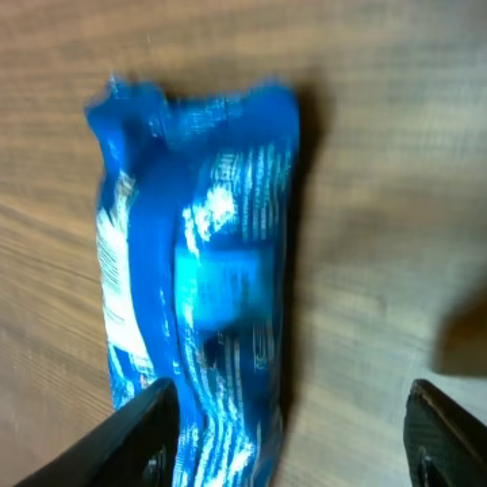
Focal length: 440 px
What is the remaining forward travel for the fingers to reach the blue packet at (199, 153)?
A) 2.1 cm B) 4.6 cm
A)
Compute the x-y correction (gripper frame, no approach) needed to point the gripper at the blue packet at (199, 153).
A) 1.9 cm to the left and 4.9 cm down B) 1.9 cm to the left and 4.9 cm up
B)
